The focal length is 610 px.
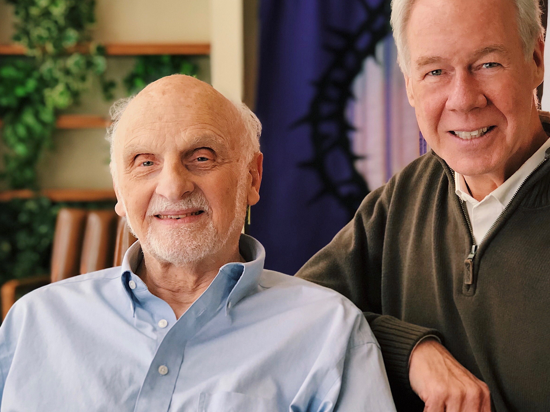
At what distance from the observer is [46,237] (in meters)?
3.68

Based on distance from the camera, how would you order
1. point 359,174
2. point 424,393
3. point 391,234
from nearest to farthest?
1. point 424,393
2. point 391,234
3. point 359,174

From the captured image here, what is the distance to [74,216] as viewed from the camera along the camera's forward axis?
2613 mm

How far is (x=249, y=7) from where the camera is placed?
339cm

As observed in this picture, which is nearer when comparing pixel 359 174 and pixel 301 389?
pixel 301 389

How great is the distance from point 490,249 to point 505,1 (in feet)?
1.60

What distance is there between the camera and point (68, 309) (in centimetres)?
128

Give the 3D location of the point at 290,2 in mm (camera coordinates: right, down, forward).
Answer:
(83, -1067, 3188)

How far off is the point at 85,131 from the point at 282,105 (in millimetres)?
1366

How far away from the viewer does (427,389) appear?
3.69 feet

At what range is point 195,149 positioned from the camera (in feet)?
4.18

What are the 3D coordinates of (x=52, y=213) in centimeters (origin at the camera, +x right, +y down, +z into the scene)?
(-131, 4, 369)

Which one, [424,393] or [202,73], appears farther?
[202,73]

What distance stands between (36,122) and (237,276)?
2741 mm

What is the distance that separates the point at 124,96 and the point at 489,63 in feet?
9.72

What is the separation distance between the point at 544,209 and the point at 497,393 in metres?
0.37

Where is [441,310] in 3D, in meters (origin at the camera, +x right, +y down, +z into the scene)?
(0.36, 0.22, 1.30)

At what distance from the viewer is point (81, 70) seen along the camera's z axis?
3.60 metres

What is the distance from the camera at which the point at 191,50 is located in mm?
3548

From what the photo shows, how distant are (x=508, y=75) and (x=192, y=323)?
0.78 m

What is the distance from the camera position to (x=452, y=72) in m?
1.20

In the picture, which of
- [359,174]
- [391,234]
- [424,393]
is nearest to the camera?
[424,393]

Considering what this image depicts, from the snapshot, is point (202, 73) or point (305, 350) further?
point (202, 73)
